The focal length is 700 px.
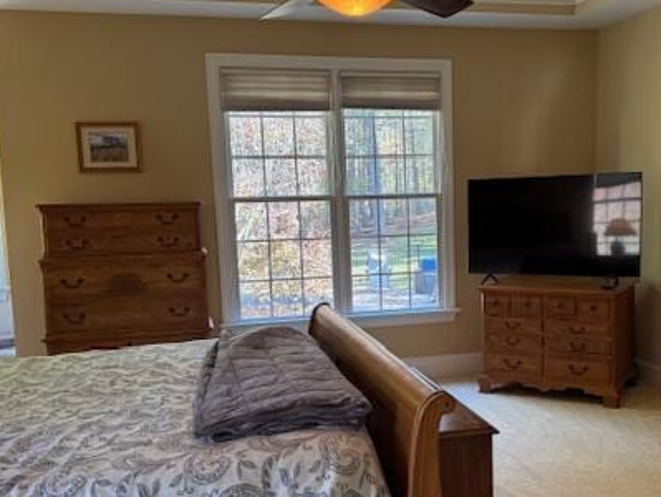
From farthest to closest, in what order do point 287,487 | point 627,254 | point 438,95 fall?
point 438,95
point 627,254
point 287,487

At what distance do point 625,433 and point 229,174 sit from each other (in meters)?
3.14

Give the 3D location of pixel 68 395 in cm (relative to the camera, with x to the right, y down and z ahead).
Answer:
(-101, 57, 279)

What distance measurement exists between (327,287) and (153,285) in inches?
52.5

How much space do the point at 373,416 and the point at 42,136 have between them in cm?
337

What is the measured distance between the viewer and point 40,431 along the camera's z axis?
2352 mm

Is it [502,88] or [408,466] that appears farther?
[502,88]

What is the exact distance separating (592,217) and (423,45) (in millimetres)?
1800

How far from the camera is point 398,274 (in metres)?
5.42

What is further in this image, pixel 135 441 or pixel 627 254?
pixel 627 254

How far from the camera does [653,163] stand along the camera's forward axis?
4.87 meters

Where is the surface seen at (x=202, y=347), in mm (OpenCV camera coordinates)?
(-612, 479, 3444)

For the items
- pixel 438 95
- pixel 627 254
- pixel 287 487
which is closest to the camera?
pixel 287 487

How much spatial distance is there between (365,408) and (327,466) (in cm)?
27

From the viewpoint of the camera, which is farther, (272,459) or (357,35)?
(357,35)

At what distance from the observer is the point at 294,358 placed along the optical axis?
2.67 metres

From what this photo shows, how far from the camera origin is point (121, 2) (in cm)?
458

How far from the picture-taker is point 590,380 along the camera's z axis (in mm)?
4518

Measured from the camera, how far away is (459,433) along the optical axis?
2.45 m

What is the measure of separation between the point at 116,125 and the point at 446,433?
3375 millimetres

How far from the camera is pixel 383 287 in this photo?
5.42 m

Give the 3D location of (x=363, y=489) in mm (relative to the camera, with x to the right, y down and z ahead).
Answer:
(96, 689, 1977)

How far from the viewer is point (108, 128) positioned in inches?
192
